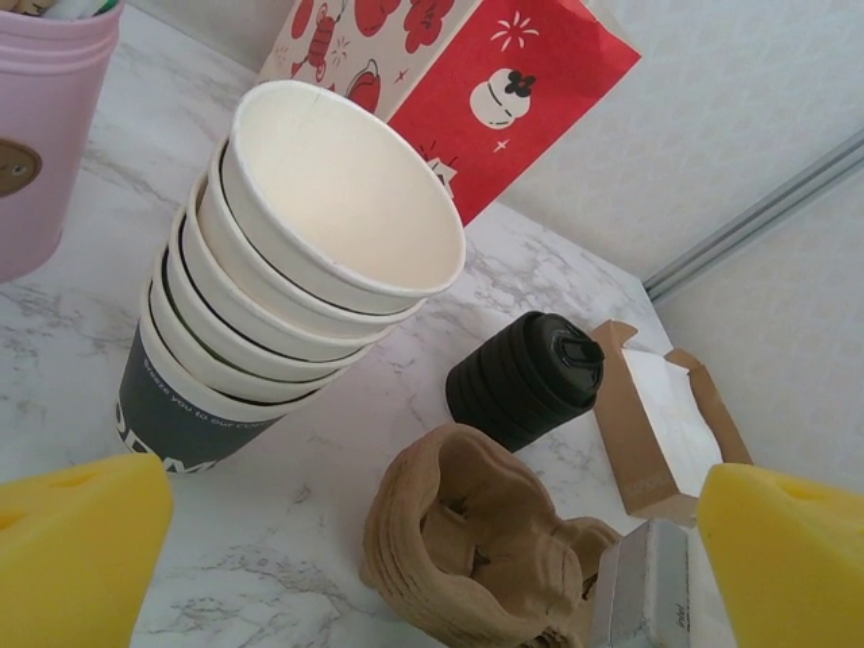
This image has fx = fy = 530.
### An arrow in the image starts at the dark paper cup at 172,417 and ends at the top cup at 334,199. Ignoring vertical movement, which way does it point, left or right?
Right

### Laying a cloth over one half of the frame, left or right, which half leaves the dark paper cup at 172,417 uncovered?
Right

